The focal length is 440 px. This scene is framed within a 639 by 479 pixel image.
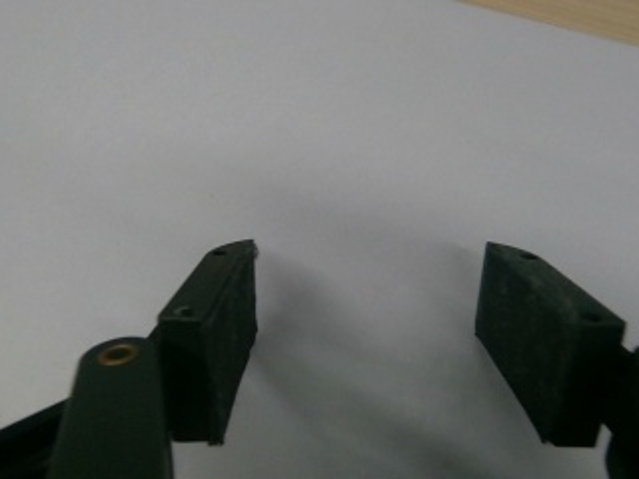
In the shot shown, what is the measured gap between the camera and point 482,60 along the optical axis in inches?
6.27

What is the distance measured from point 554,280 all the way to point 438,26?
0.429 feet

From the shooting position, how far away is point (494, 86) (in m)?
0.152

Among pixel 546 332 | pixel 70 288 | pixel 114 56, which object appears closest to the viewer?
pixel 546 332

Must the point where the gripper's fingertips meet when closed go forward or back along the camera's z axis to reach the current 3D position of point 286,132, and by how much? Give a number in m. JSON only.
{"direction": "forward", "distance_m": 0.032}

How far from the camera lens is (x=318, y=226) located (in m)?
0.126

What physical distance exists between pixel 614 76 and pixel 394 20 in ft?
0.273

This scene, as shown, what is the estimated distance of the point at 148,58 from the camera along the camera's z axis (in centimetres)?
16.3

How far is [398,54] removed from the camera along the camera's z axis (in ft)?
0.529

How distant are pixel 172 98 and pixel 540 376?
0.458 feet

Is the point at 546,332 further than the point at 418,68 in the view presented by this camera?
No

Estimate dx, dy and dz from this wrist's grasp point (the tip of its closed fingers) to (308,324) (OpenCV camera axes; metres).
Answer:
(-0.013, 0.015, 0.000)

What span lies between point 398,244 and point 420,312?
0.068 feet

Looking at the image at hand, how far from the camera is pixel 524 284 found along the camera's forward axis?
0.253 ft

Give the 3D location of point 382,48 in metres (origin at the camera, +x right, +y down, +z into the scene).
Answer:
(0.024, -0.072, 0.163)

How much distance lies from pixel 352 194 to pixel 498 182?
0.045 meters

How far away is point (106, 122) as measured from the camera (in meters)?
0.148

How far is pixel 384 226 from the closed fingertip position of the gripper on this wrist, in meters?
0.019

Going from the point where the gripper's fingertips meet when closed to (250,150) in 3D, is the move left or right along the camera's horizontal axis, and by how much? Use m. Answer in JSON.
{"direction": "left", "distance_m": 0.032}

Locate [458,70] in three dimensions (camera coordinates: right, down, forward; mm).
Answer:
(51, -61, 157)

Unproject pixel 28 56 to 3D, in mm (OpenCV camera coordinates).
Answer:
(-110, -69, 164)

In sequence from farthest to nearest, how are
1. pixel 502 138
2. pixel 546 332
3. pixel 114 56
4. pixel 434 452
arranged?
1. pixel 114 56
2. pixel 502 138
3. pixel 434 452
4. pixel 546 332

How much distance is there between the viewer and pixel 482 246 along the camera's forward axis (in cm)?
12.2

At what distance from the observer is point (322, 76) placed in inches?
6.16

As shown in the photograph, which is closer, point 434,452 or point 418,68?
point 434,452

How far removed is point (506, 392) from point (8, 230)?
0.468 feet

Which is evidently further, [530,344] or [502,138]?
[502,138]
